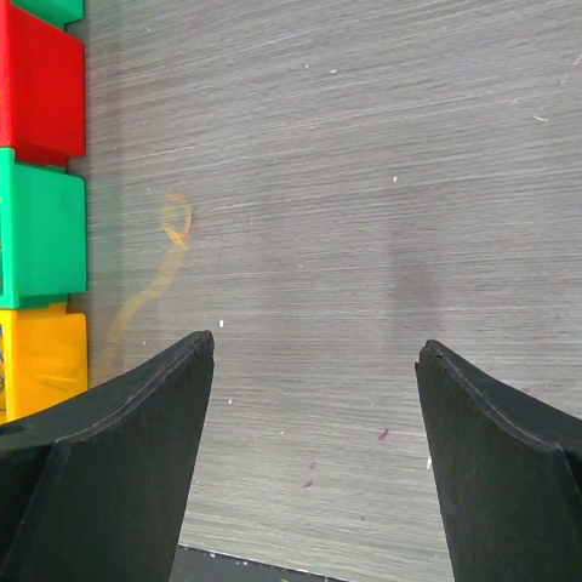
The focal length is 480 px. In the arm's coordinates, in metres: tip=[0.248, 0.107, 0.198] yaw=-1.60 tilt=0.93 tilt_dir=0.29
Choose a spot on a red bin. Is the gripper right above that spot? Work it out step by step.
Red bin: at (0, 60)
Where the gripper would land: (423, 316)
Offset right in the picture ≈ -0.294 m
Offset up in the picture ≈ 0.186 m
Picture right, in the arm's axes = (cos(yaw), sin(yaw)) = (cos(-1.60), sin(-1.60)) = (-0.029, -1.000)
Picture up, in the arm's axes = (-sin(yaw), cos(yaw)) = (1.000, -0.029)
Move = offset right × picture right + offset up × picture up = -0.294 × (-0.029, -1.000) + 0.186 × (1.000, -0.029) = (0.195, 0.289) m
Goal = tip + move = (0.248, 0.107) + (0.195, 0.289) = (0.443, 0.396) m
Length of the move = √(0.195² + 0.289²) = 0.349 m
Lined up (within 0.02 m)? 0.349 ≥ 0.02, so no
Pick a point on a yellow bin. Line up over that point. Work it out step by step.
Yellow bin: at (44, 370)
Where the gripper would land: (423, 316)
Offset right in the picture ≈ -0.293 m
Offset up in the picture ≈ -0.049 m
Picture right, in the arm's axes = (cos(yaw), sin(yaw)) = (cos(-1.60), sin(-1.60)) = (-0.029, -1.000)
Picture up, in the arm's axes = (-sin(yaw), cos(yaw)) = (1.000, -0.029)
Move = offset right × picture right + offset up × picture up = -0.293 × (-0.029, -1.000) + (-0.049) × (1.000, -0.029) = (-0.041, 0.294) m
Goal = tip + move = (0.248, 0.107) + (-0.041, 0.294) = (0.207, 0.401) m
Length of the move = √((-0.041)² + 0.294²) = 0.297 m
Lined up already (within 0.02 m)? 0.297 ≥ 0.02, so no
